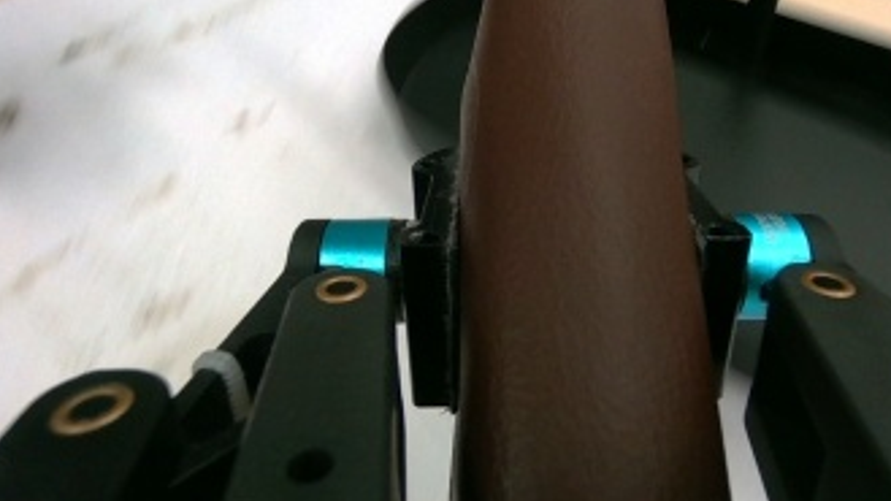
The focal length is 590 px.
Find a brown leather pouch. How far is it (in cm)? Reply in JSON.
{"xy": [589, 472], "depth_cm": 6.3}
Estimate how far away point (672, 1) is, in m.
0.294
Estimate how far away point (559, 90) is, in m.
0.086
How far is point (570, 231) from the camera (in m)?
0.076
